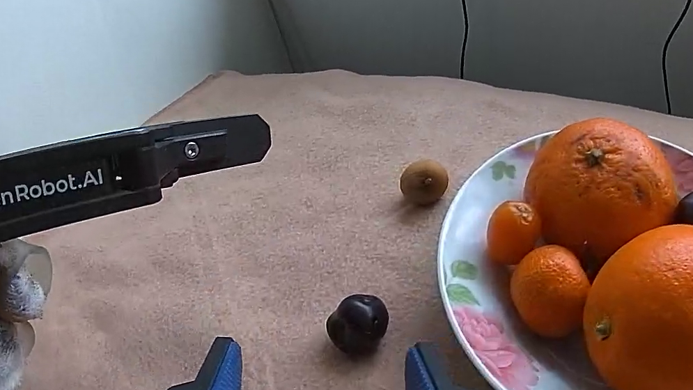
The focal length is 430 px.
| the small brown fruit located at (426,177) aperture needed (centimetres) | 3 |
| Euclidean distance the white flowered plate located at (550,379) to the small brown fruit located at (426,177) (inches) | 5 |
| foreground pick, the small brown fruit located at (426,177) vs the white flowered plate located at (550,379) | white flowered plate |
